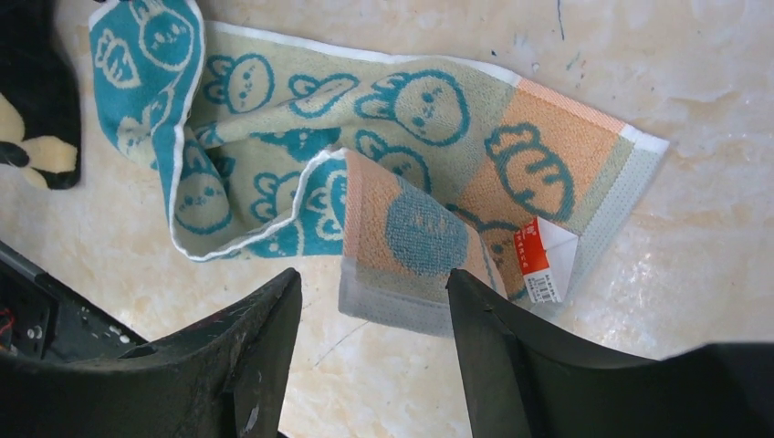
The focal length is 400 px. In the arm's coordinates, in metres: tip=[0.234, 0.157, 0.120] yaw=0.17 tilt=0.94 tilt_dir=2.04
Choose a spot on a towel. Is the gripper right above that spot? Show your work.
Towel: at (262, 98)
Spot straight below the gripper: (393, 271)
Offset right in the image ≈ -0.136 m
Offset up in the image ≈ 0.114 m
Image right, in the arm's axes = (cos(yaw), sin(yaw)) = (cos(0.17), sin(0.17)) = (0.986, 0.169)
Image up, in the arm's axes = (-sin(yaw), cos(yaw)) = (-0.169, 0.986)
Move = offset right · image right + offset up · image up = -0.136 · (0.986, 0.169) + 0.114 · (-0.169, 0.986) = (-0.153, 0.089) m
Target = tip + move = (0.234, 0.157) + (-0.153, 0.089) = (0.081, 0.246) m
Distance to move = √((-0.153)² + 0.089²) = 0.177 m
Lined up (within 0.02 m)? 0.177 ≥ 0.02, so no
